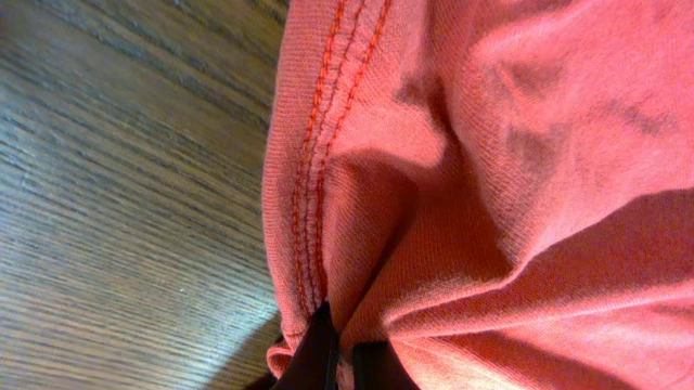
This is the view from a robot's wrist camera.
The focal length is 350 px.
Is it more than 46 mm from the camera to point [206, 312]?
yes

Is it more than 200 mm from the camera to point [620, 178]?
no

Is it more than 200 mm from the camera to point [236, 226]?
no

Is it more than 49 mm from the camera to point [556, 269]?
yes

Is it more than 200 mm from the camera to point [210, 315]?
no

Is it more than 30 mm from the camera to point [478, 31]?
yes

